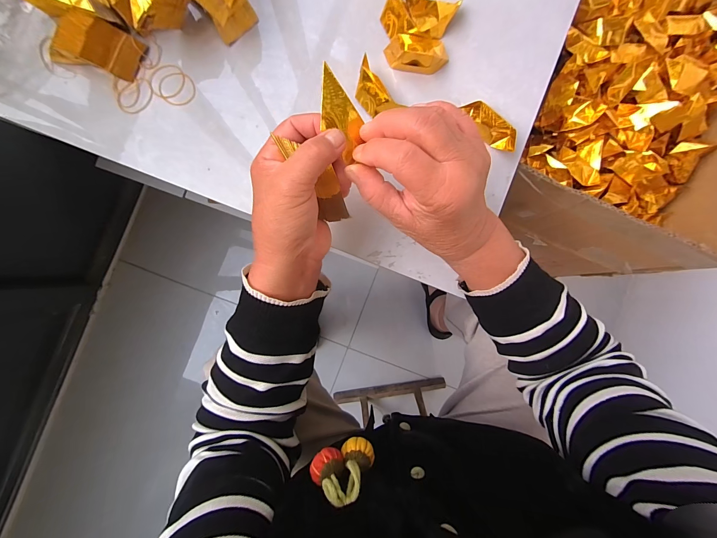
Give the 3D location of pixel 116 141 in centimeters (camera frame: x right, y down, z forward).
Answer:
(-26.5, -14.0, 33.5)

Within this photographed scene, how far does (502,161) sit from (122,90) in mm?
425

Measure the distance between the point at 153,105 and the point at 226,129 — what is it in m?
0.084

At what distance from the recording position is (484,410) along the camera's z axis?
16.82 inches

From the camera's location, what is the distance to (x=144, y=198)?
0.822m

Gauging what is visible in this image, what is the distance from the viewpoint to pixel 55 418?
0.815 m

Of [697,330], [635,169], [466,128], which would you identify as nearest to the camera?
[466,128]

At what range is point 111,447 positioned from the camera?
2.845 ft

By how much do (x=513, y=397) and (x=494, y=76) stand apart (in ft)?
1.265

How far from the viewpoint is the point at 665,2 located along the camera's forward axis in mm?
419

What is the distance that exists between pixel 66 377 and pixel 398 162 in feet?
3.535

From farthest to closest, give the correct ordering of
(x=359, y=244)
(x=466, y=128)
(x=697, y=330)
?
(x=697, y=330) > (x=359, y=244) > (x=466, y=128)

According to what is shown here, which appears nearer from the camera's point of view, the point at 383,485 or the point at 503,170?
the point at 383,485

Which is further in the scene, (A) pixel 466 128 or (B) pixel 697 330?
(B) pixel 697 330

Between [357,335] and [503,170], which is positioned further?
[357,335]

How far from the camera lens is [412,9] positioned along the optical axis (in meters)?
0.315

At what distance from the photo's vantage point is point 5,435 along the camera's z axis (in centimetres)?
77.6

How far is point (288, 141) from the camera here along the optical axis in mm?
230

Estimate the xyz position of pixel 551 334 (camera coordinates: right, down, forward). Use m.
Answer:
(0.182, 0.062, 0.287)

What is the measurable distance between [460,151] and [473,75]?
0.203 m

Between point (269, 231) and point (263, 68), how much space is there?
9.21 inches

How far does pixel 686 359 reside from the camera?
32.67 inches

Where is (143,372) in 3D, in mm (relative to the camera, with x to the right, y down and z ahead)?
(-628, 302, 895)
